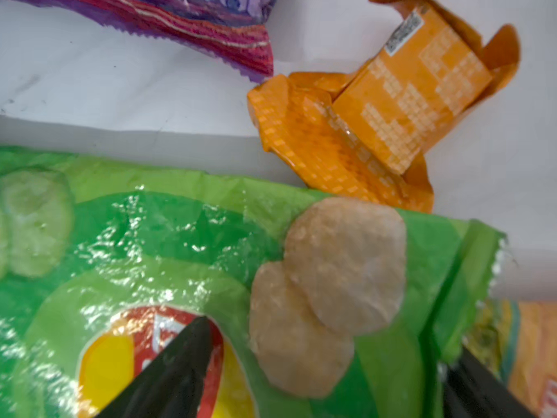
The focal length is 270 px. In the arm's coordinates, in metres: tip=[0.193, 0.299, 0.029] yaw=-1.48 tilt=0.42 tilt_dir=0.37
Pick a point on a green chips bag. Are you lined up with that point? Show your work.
Green chips bag: pixel (83, 254)
Spot straight below the gripper: (309, 332)
Offset right in the picture ~ -0.072 m
Offset up in the picture ~ 0.028 m
Picture right, in the arm's axes = (cos(yaw), sin(yaw)) = (cos(-1.48), sin(-1.48)) = (0.091, -0.996)
Picture up, in the arm's axes = (-sin(yaw), cos(yaw)) = (0.996, 0.091)
Move = offset right * picture right + offset up * picture up = -0.072 * (0.091, -0.996) + 0.028 * (0.996, 0.091) = (0.021, 0.074) m
New position = tip + move = (0.193, 0.299) + (0.021, 0.074) = (0.214, 0.373) m
Distance to move = sqrt(0.021**2 + 0.074**2) = 0.077 m
Lined up (within 0.02 m)? 0.077 >= 0.02, so no
